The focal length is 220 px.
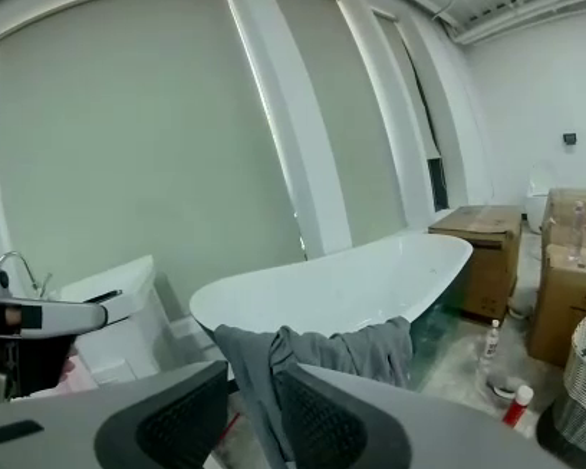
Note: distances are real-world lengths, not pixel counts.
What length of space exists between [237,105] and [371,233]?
3.853 feet

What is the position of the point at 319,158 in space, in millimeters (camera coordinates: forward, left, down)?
(1127, -143, -395)

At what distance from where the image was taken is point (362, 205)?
1.486 meters

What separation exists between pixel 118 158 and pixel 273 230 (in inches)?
34.82

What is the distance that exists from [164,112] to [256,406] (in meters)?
1.258

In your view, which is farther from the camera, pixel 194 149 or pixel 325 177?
pixel 325 177

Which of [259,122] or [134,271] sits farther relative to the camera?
[259,122]

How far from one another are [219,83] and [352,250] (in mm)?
1158

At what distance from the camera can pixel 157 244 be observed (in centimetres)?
91.0

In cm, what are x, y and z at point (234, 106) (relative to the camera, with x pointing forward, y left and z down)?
(109.2, 29.5, -71.0)

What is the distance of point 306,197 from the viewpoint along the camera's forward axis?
3.759 ft

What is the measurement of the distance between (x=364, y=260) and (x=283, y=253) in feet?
1.458

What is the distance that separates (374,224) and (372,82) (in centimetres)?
112.8

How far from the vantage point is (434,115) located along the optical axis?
1966 millimetres

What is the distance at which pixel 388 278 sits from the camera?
121.3 centimetres

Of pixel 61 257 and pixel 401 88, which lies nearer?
pixel 61 257

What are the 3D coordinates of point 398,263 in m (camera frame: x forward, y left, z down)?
(1.200, -0.602, 0.152)

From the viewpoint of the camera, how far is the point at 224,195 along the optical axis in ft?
3.527

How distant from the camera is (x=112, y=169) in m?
0.804

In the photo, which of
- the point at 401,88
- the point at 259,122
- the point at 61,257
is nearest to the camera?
the point at 61,257

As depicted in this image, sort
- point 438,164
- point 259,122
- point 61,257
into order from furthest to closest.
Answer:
point 438,164 → point 259,122 → point 61,257

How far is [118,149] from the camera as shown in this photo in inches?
32.09

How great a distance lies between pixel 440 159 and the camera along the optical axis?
206.2 centimetres
